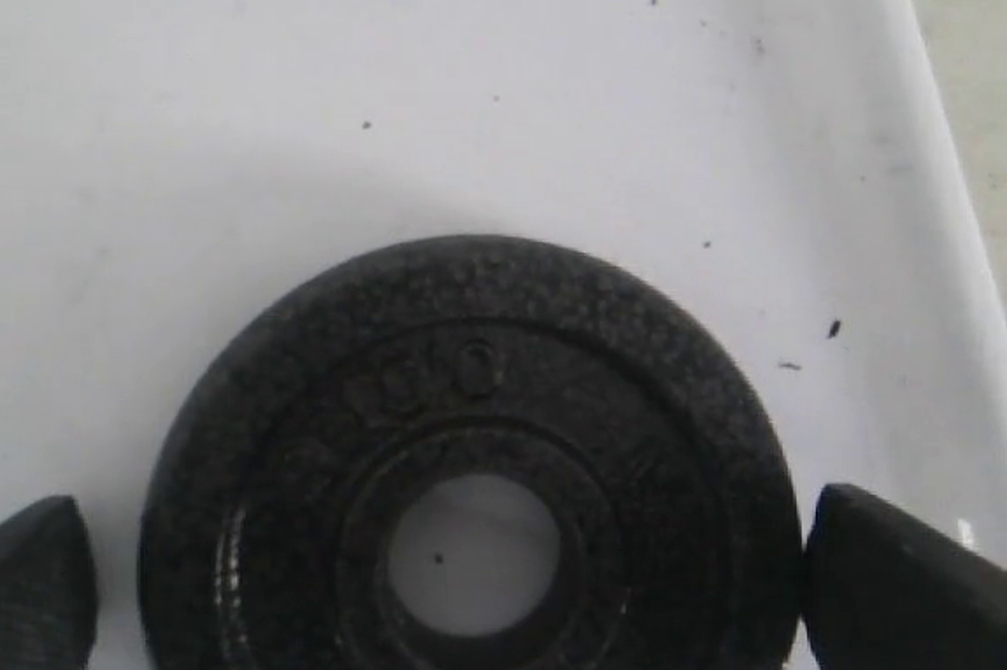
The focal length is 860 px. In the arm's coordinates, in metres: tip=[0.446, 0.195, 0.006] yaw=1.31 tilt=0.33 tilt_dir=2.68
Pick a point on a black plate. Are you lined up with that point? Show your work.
Black plate: pixel (464, 367)
Where the gripper would land: (450, 549)
Error right in the image ≈ 0.000 m
Error up in the image ≈ 0.027 m
Image right, in the arm's axes = (cos(yaw), sin(yaw)) = (cos(1.31), sin(1.31)) = (0.258, 0.966)
Image up, in the arm's axes = (-sin(yaw), cos(yaw)) = (-0.966, 0.258)
Move = error right × image right + error up × image up = 0.000 × (0.258, 0.966) + 0.027 × (-0.966, 0.258) = (-0.026, 0.007) m
Goal = tip + move = (0.446, 0.195) + (-0.026, 0.007) = (0.420, 0.202) m
Distance to move = √((-0.026)² + 0.007²) = 0.027 m
Lined up (within 0.02 m)? 0.027 ≥ 0.02, so no
